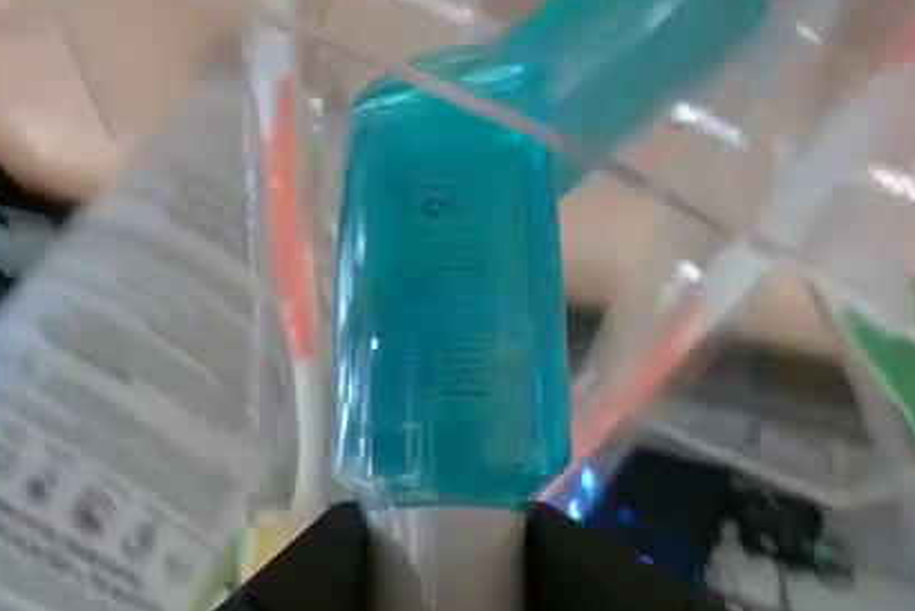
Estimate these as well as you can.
What is the full left/right, up/down, forward/back move of the jaws toward the small blue tube at pixel (450,305)? Answer: 0 millimeters to the right, then 35 millimeters up, then 4 millimeters back
